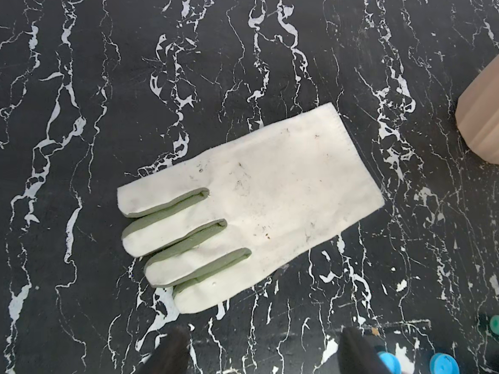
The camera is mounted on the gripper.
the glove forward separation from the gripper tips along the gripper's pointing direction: 185 mm
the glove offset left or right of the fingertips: left by 24 mm
